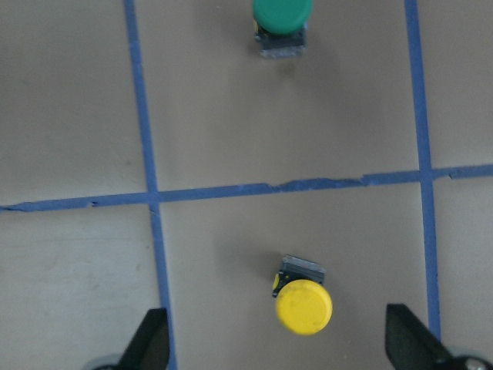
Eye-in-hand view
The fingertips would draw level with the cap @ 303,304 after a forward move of 0.085 meters.
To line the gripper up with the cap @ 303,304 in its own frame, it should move 0.027 meters right and 0.034 meters down.
